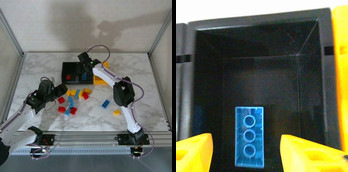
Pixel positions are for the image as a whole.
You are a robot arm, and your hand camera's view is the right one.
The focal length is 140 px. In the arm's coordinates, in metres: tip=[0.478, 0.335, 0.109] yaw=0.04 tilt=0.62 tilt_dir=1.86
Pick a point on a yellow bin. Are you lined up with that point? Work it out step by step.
Yellow bin: pixel (346, 79)
Going straight down, the gripper lands at: (257, 129)
Error right in the image ≈ 0.069 m
Error up in the image ≈ 0.042 m
Image right, in the arm's axes = (cos(yaw), sin(yaw)) = (cos(0.04), sin(0.04)) = (0.999, 0.040)
Image up, in the arm's axes = (-sin(yaw), cos(yaw)) = (-0.040, 0.999)
Move = error right * image right + error up * image up = 0.069 * (0.999, 0.040) + 0.042 * (-0.040, 0.999) = (0.067, 0.045) m
Target = tip + move = (0.478, 0.335) + (0.067, 0.045) = (0.545, 0.380) m
Distance to move = sqrt(0.067^2 + 0.045^2) = 0.081 m
Lined up (within 0.02 m)? 0.081 >= 0.02, so no
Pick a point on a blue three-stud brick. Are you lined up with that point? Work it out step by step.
Blue three-stud brick: pixel (249, 141)
Going straight down, the gripper lands at: (257, 129)
Error right in the image ≈ -0.008 m
Error up in the image ≈ -0.013 m
Image right, in the arm's axes = (cos(yaw), sin(yaw)) = (cos(0.04), sin(0.04)) = (0.999, 0.040)
Image up, in the arm's axes = (-sin(yaw), cos(yaw)) = (-0.040, 0.999)
Move = error right * image right + error up * image up = -0.008 * (0.999, 0.040) + (-0.013) * (-0.040, 0.999) = (-0.007, -0.013) m
Target = tip + move = (0.478, 0.335) + (-0.007, -0.013) = (0.471, 0.322) m
Distance to move = sqrt((-0.007)^2 + (-0.013)^2) = 0.015 m
Lined up (within 0.02 m)? 0.015 < 0.02, so yes
